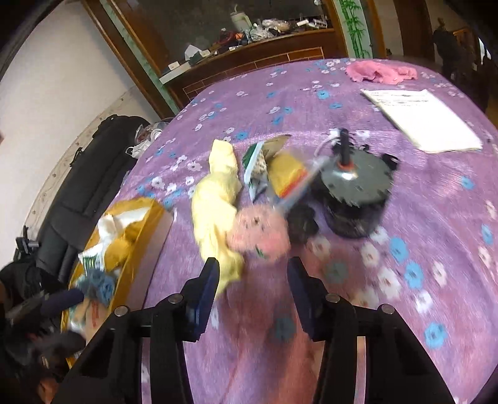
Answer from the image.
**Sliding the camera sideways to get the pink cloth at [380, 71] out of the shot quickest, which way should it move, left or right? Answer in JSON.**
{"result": "left"}

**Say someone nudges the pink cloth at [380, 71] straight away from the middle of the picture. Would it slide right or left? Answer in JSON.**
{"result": "right"}

